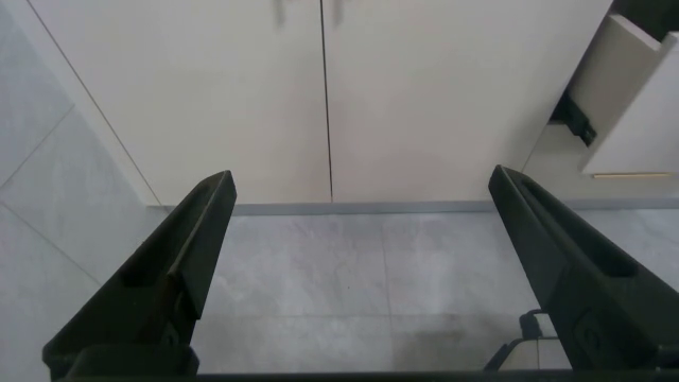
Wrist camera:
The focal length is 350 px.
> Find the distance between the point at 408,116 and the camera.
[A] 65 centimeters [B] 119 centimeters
A
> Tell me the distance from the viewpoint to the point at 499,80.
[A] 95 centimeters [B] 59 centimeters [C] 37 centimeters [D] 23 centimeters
B
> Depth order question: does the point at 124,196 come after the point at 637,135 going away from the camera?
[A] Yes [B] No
A
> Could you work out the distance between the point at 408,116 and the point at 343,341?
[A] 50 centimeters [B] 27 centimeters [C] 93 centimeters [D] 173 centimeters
A
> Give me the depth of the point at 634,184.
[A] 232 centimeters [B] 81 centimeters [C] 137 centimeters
B
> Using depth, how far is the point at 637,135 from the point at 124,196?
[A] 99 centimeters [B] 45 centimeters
A
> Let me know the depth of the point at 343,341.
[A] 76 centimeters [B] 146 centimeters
A
